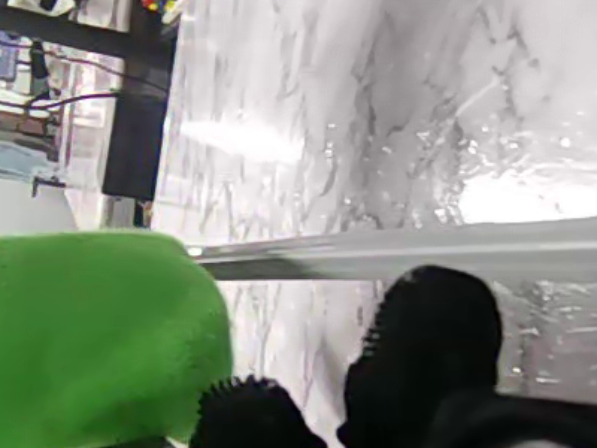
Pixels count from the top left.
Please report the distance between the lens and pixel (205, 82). 27.8 inches
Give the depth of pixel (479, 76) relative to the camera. 10.4 inches
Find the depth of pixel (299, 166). 16.9 inches
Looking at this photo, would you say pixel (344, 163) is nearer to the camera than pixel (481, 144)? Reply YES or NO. NO
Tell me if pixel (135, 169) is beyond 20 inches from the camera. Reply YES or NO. YES
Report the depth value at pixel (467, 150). 10.4 inches
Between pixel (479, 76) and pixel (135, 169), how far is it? 43.6 inches
